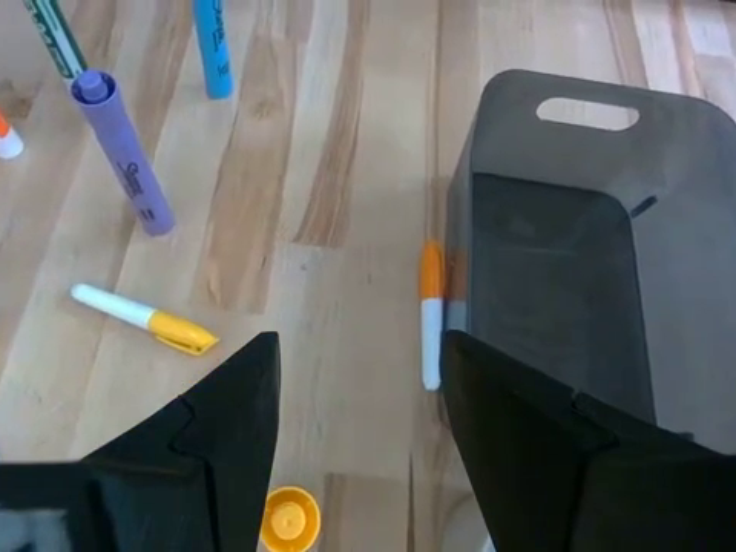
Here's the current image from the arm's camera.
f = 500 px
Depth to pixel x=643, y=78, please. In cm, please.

40.4 centimeters

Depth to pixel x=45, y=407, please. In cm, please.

24.5 centimeters

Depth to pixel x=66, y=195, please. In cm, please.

29.3 centimeters

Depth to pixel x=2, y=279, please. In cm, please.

26.7 centimeters

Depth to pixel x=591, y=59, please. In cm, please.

40.4 centimeters

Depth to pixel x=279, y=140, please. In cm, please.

33.2 centimeters

